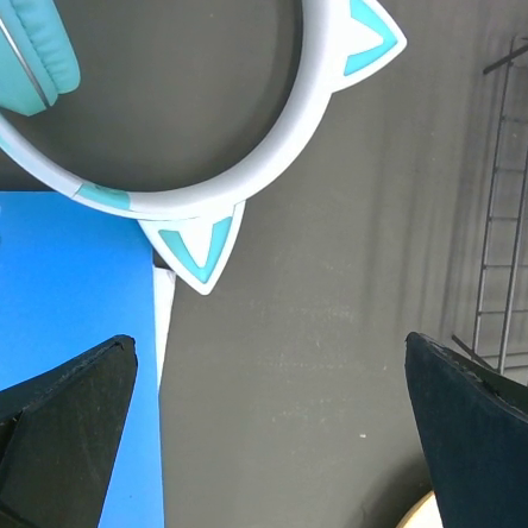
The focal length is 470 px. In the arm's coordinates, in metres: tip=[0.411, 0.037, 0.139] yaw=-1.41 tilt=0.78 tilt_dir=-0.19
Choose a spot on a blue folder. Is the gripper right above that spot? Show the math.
Blue folder: pixel (1, 282)
Where the gripper would land: (202, 291)
Offset right in the picture ≈ -0.098 m
Offset up in the picture ≈ 0.012 m
Picture right, in the arm's axes = (cos(yaw), sin(yaw)) = (cos(-1.41), sin(-1.41)) = (0.160, -0.987)
Picture up, in the arm's axes = (-sin(yaw), cos(yaw)) = (0.987, 0.160)
Move = offset right × picture right + offset up × picture up = -0.098 × (0.160, -0.987) + 0.012 × (0.987, 0.160) = (-0.004, 0.099) m
Goal = tip + move = (0.411, 0.037) + (-0.004, 0.099) = (0.407, 0.136) m
Distance to move = √((-0.004)² + 0.099²) = 0.099 m
Lined up (within 0.02 m)? 0.099 ≥ 0.02, so no
